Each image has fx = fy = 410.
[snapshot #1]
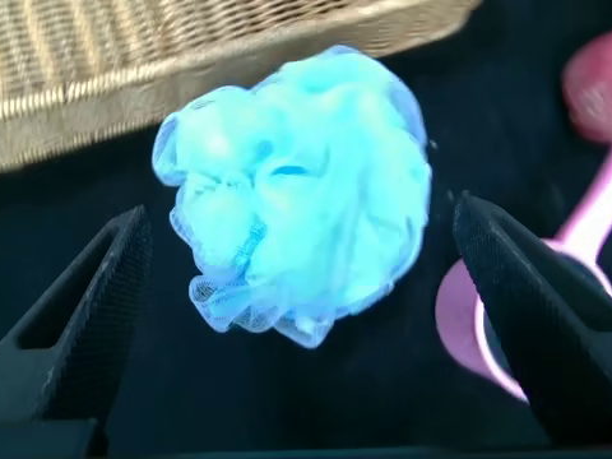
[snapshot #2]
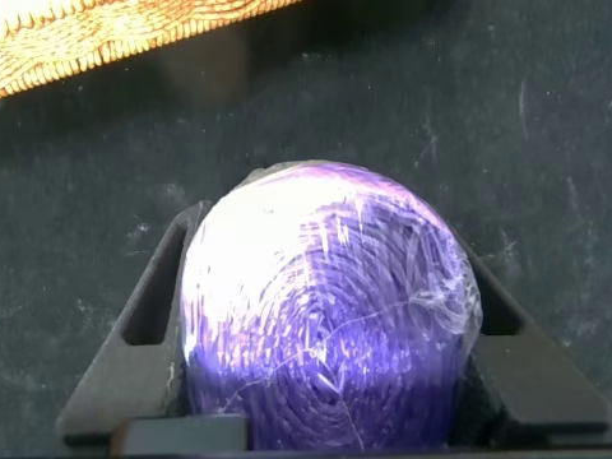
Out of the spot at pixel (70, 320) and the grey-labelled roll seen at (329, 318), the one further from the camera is the spot at pixel (70, 320).
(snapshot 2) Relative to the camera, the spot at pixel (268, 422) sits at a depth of 7.1 centimetres.
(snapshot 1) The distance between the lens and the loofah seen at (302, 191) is 17.0 centimetres.
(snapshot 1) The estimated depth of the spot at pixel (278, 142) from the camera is 17.1 centimetres.
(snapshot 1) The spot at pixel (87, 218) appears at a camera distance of 24.3 centimetres.
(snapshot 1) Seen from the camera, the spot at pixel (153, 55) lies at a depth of 25.2 centimetres.
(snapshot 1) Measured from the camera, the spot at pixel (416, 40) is 28.5 centimetres away.
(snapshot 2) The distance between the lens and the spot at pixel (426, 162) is 18.7 centimetres.
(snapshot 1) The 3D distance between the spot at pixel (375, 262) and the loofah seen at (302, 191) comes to 4.6 centimetres.
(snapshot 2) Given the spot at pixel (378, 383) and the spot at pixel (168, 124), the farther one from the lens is the spot at pixel (168, 124).
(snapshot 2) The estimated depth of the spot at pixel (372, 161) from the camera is 18.3 centimetres.
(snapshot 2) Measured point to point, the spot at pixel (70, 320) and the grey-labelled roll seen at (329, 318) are 15.7 centimetres apart.
